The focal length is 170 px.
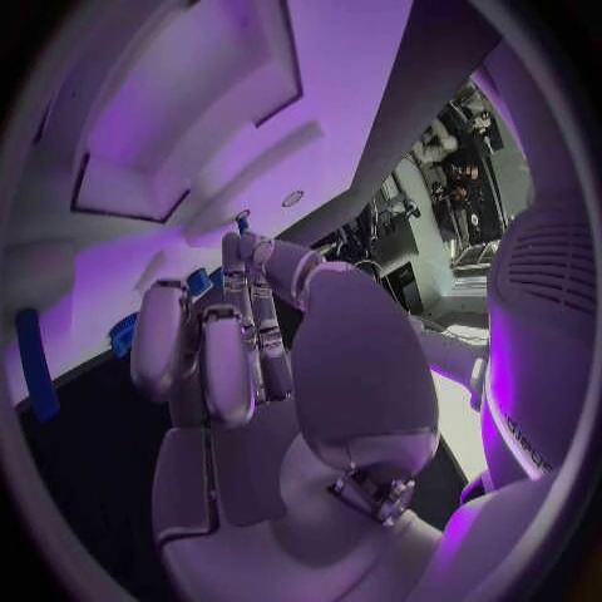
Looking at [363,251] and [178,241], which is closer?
[178,241]

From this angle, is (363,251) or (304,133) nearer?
(304,133)

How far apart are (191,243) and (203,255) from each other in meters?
0.032

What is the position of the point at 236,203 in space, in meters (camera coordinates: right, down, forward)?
(-0.041, -0.053, 0.104)

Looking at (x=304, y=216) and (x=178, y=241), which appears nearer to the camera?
(x=178, y=241)

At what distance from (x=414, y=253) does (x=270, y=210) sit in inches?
61.29

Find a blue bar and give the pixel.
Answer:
(35, 364)

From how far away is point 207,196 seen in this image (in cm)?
8.3

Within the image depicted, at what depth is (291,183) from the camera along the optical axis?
12.6 cm

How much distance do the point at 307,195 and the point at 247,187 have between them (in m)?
0.092

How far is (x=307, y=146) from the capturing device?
0.093 m

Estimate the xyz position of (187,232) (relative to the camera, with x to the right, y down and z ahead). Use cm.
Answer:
(-7.7, -3.8, 10.0)

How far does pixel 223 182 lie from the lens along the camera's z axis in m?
0.081

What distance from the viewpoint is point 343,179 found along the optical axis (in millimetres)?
183

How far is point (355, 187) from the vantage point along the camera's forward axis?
0.244m

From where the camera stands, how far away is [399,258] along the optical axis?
134.4cm

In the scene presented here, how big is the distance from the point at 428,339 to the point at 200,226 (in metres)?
0.541

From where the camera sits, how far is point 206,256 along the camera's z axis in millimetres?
151
